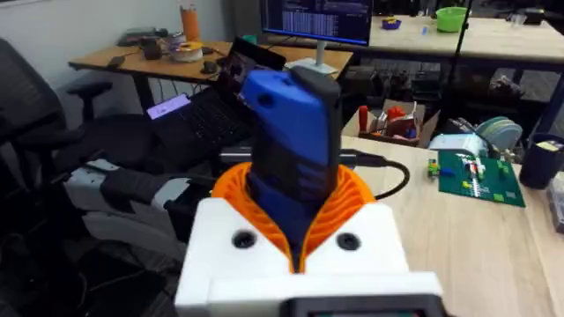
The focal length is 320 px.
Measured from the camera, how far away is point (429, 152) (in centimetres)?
83.8

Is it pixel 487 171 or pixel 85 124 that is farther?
pixel 85 124

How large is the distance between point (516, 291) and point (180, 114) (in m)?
0.949

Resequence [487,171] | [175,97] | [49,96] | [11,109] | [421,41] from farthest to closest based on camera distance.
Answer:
[421,41] → [49,96] → [11,109] → [175,97] → [487,171]

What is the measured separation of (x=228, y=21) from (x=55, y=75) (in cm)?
190.8

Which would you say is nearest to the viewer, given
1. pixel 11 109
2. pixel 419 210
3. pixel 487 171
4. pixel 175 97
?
pixel 419 210

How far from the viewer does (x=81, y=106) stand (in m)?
2.023

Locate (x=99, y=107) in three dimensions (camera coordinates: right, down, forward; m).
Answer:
(-1.257, -0.311, 2.168)

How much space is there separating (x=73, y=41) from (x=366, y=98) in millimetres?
2010

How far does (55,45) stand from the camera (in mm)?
1820

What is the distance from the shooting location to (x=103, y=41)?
2.091 meters

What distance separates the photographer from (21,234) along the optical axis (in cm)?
109.9

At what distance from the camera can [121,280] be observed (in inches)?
58.69

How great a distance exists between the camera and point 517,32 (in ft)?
7.275

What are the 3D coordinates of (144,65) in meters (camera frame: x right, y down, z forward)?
(-0.768, -0.482, 1.755)

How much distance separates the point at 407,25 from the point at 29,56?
7.953ft

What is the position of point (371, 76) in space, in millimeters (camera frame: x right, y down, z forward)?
(694, -633, 2617)

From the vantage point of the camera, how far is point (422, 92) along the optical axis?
2649 mm

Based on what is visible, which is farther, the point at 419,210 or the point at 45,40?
the point at 45,40

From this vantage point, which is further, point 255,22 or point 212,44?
point 255,22

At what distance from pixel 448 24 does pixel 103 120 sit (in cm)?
233.9

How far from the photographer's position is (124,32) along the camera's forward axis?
87.44 inches

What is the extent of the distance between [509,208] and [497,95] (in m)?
1.722
